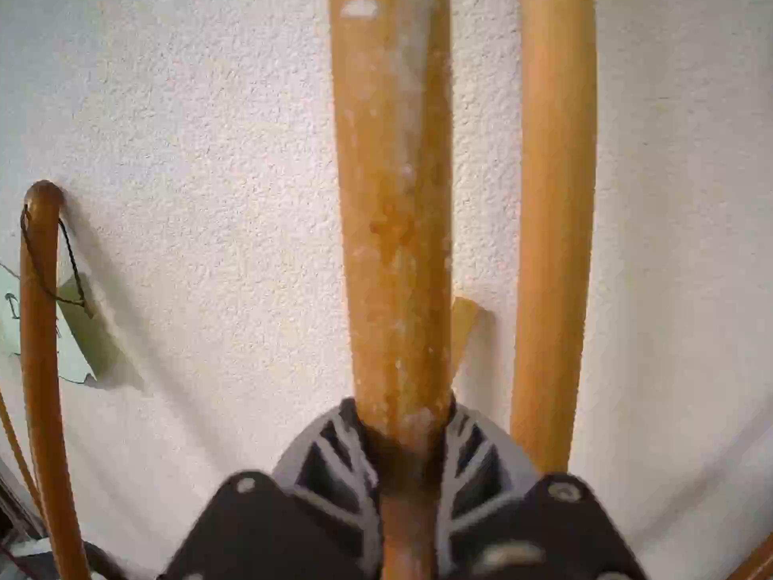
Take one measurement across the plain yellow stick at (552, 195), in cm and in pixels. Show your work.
True span ~ 2.9 cm
Endpoints: (521, 195), (594, 196)
Apparent span = sqrt((594 - 521)**2 + (196 - 195)**2) = 73 px
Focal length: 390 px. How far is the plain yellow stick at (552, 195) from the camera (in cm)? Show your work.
Distance from the camera = focal length * true span / apparent span = 390 * 2.9 / 73 = 15.5 cm
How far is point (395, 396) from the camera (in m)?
0.09
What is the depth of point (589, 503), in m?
0.07
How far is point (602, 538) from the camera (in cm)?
6.2
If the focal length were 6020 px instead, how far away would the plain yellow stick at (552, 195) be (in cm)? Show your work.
Distance from the camera = focal length * true span / apparent span = 6020 * 2.9 / 73 = 239.2 cm
